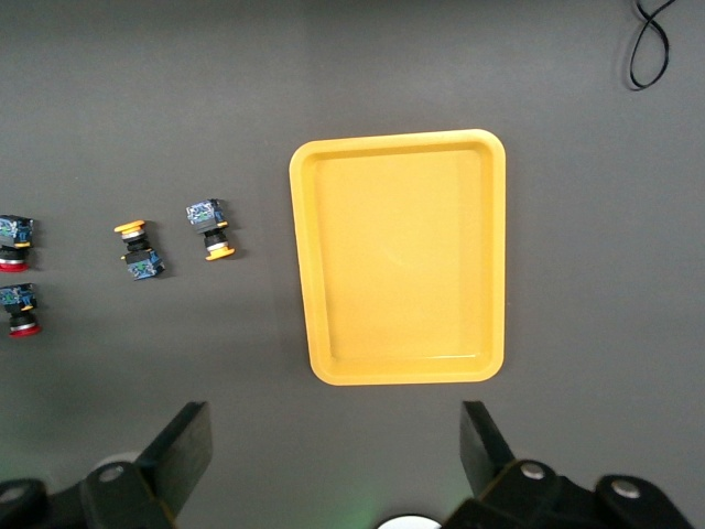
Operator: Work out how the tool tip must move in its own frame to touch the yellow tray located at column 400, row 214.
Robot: right by 74mm, up by 81mm, forward by 411mm
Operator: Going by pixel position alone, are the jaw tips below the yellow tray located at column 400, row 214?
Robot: yep
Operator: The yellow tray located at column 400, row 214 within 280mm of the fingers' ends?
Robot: nope
